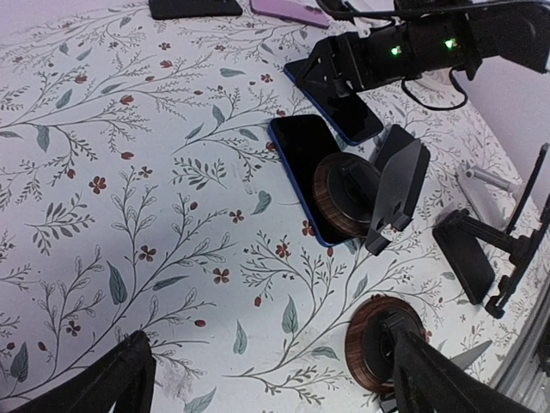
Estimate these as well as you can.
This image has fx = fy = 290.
What depth would a depth sensor at the camera report for the point at (63, 209)?
Close to 21 cm.
What depth would a depth sensor at the camera report for the point at (119, 237)?
Close to 22 cm.
What depth would a depth sensor at the camera report for the point at (59, 68)?
Close to 27 cm.
What depth would a depth sensor at the camera report for the point at (63, 211)?
Close to 21 cm.
What depth would a depth sensor at the camera report for the point at (33, 158)?
Close to 22 cm.
What depth would a depth sensor at the camera report for the point at (176, 210)?
Close to 24 cm.
